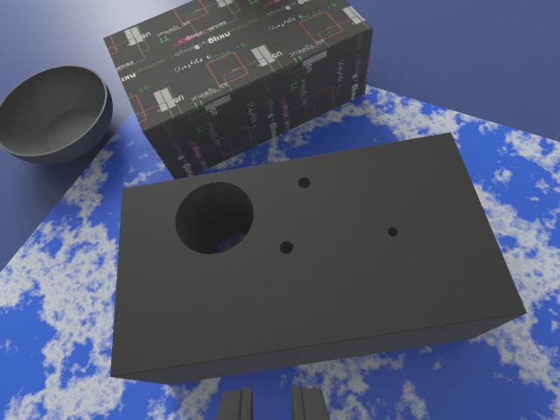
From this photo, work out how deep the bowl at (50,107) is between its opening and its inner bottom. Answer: Approximately 3.2 centimetres.
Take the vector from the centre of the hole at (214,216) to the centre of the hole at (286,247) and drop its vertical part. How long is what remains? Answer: Approximately 4.4 centimetres.
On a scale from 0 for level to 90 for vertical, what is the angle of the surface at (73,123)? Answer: Approximately 0 deg.
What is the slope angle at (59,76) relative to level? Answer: Approximately 79 deg.
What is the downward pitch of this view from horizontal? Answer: Approximately 63 deg.
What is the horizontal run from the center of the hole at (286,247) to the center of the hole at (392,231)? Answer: Approximately 5.5 centimetres.
